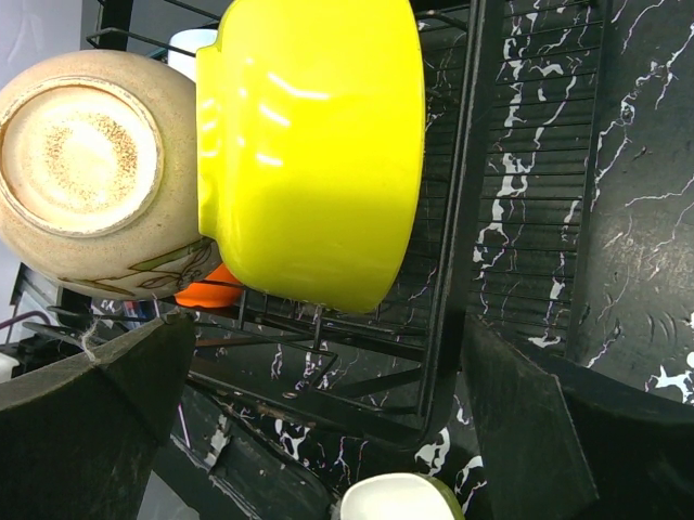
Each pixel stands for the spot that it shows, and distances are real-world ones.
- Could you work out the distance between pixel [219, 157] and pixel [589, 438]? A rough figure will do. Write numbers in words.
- eleven centimetres
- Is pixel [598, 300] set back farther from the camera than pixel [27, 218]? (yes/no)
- yes
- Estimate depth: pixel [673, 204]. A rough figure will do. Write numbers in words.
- thirty-one centimetres
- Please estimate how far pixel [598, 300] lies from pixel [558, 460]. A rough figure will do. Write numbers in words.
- twenty-eight centimetres
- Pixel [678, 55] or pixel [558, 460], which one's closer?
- pixel [558, 460]
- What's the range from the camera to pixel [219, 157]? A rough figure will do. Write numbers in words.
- fourteen centimetres
